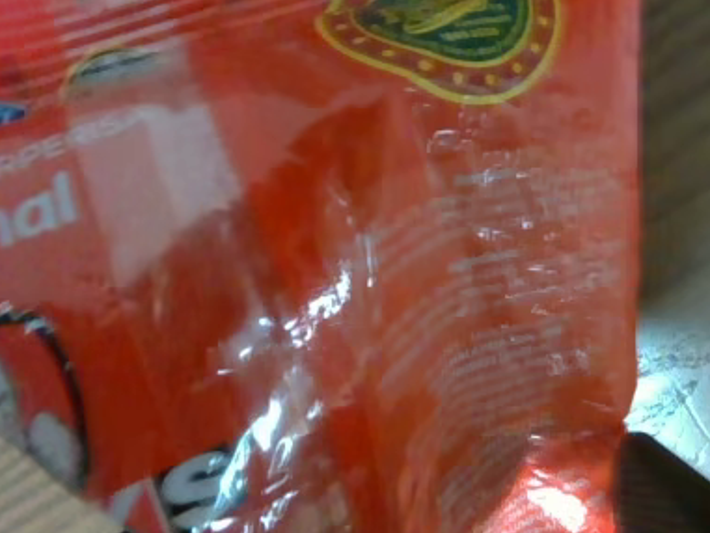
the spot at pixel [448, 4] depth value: 86 millimeters
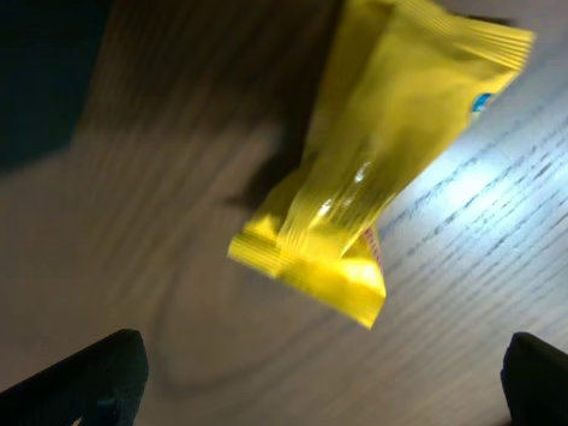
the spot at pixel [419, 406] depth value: 213 millimeters
